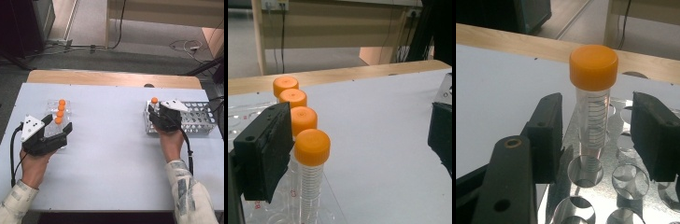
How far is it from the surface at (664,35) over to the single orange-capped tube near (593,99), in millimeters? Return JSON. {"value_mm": 2085}
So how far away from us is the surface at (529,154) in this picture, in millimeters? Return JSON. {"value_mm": 68}
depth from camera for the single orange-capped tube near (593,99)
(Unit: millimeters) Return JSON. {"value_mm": 92}
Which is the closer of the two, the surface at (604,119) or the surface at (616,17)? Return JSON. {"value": "surface at (604,119)"}
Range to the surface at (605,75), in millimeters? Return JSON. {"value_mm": 82}
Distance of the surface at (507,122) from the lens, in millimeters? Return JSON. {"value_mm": 227}
